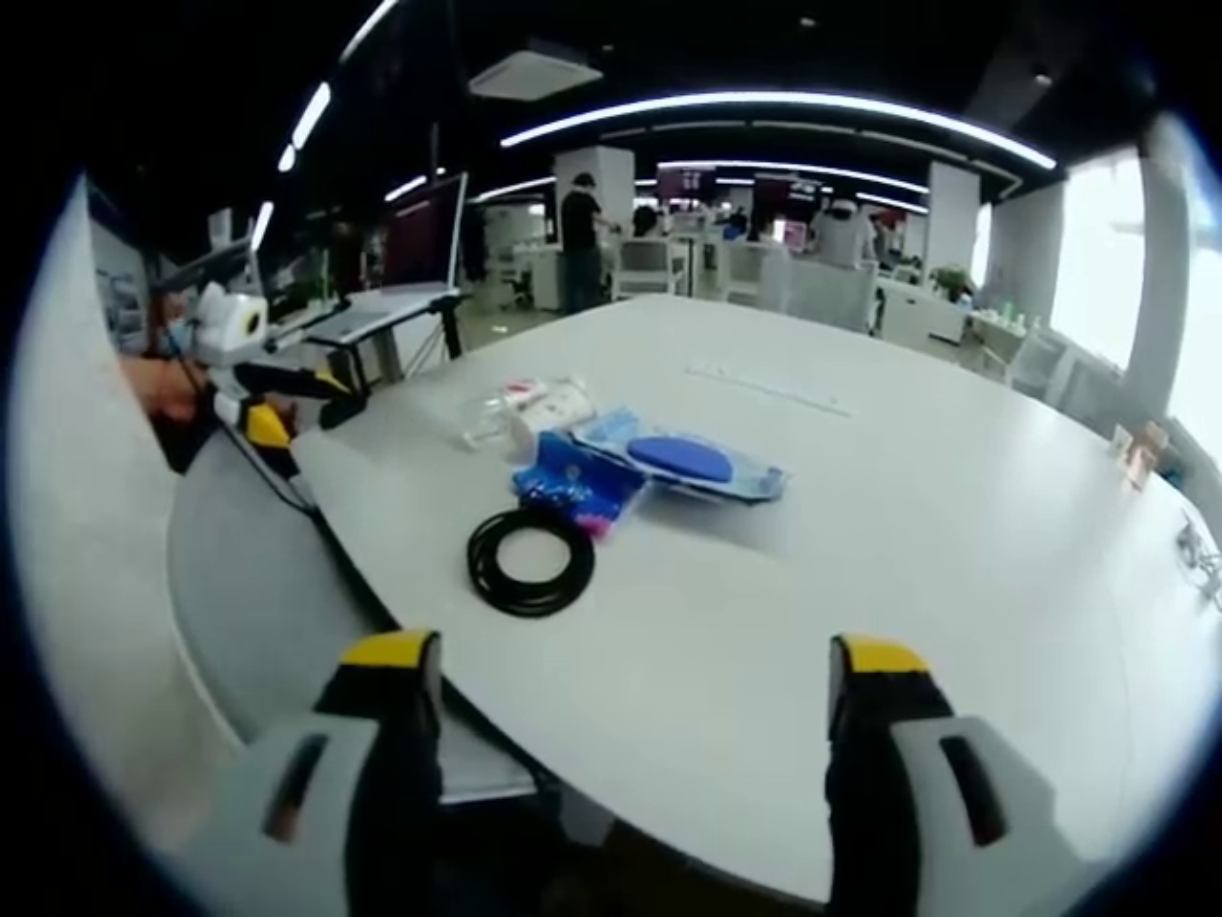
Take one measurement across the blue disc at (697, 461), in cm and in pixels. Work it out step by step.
True span ≈ 10.8 cm
Edges: (632, 441), (733, 472)
Span in pixels = √((733 - 632)² + (472 - 441)²) = 106 px
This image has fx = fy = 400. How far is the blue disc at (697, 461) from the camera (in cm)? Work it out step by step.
Depth = focal length × true span / span in pixels = 400 × 10.8 / 106 = 40.8 cm
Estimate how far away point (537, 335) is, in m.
0.88
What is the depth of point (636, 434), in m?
0.45
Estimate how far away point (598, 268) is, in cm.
348.0
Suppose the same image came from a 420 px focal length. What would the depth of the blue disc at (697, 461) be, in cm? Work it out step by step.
Depth = focal length × true span / span in pixels = 420 × 10.8 / 106 = 42.8 cm
